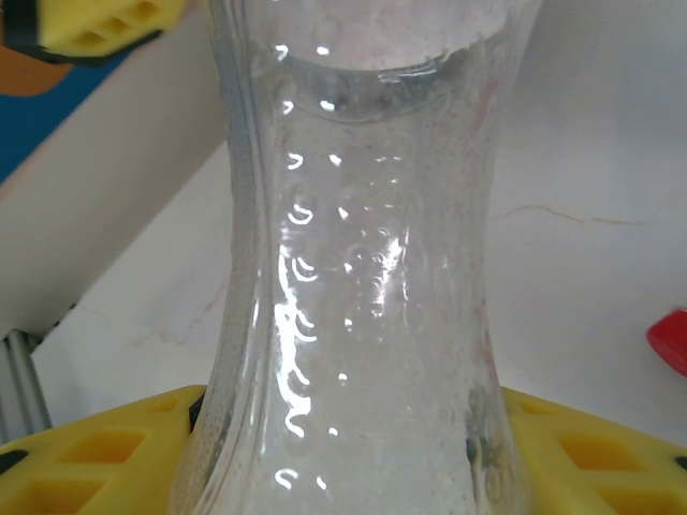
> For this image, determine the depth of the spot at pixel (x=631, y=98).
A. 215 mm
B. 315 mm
B. 315 mm
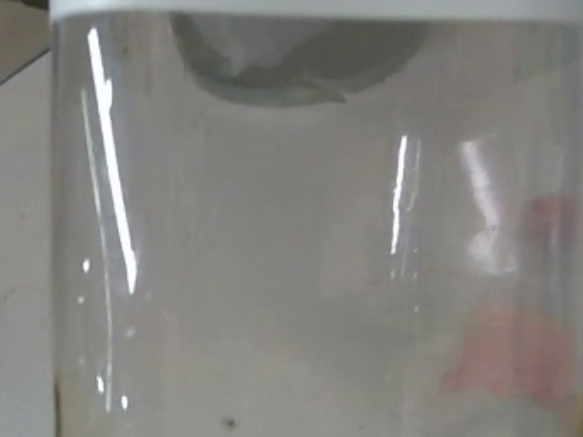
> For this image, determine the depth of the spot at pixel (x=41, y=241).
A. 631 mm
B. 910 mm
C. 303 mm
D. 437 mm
D. 437 mm
